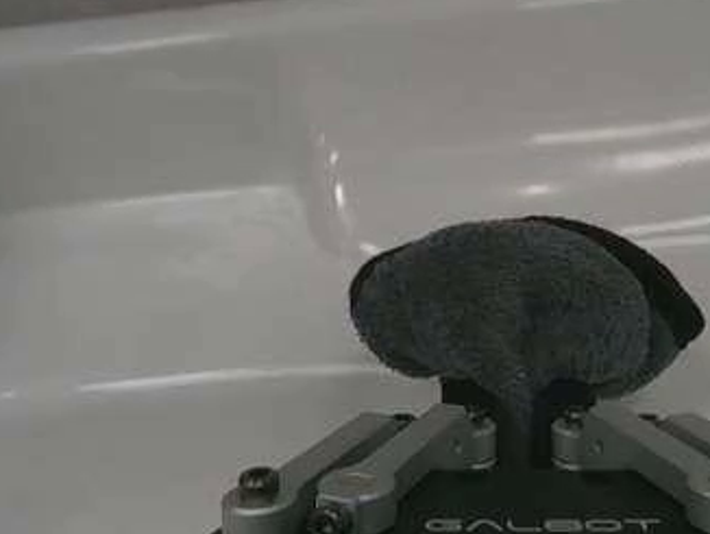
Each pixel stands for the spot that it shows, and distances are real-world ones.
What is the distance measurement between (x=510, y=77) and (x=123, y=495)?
0.191 m

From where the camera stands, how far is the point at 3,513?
0.291 meters

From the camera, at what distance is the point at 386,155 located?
0.316 meters

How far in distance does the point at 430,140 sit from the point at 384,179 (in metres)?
0.022

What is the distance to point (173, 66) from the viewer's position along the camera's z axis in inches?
12.52

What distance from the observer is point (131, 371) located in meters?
0.297

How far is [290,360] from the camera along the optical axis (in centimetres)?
28.7

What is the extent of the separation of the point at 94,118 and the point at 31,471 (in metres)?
0.127

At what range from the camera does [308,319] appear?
298mm

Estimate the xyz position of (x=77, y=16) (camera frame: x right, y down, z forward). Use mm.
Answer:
(-103, -94, 326)

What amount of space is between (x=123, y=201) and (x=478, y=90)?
0.148 m

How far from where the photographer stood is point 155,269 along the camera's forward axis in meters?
0.325

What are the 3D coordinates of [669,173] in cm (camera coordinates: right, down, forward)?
(11.5, -3.4, 29.8)

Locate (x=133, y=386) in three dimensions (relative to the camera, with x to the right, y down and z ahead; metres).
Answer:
(-0.071, 0.039, 0.294)

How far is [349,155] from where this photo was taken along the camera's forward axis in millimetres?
321

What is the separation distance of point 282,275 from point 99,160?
0.293 ft

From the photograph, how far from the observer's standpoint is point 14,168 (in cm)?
34.3

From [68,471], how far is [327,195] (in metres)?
0.127
